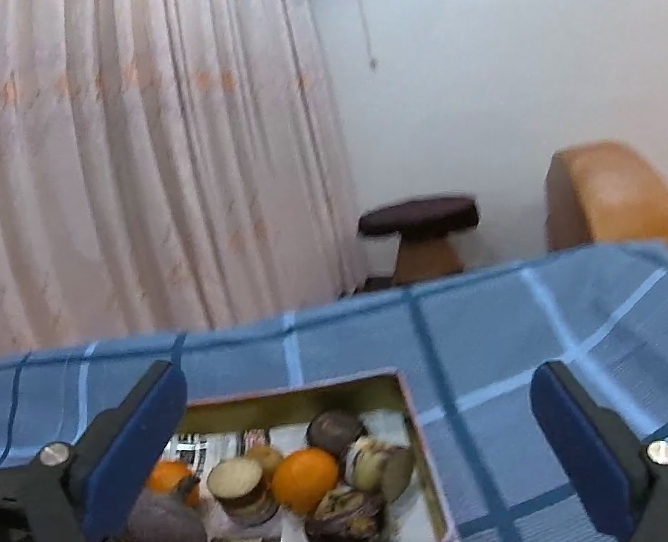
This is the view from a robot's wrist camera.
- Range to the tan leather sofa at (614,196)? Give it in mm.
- around 929 mm
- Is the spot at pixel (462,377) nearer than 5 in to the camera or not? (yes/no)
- no
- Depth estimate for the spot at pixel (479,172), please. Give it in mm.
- around 2270 mm
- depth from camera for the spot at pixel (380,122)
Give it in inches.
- around 94.8 in
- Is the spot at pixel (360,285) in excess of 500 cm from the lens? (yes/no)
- no
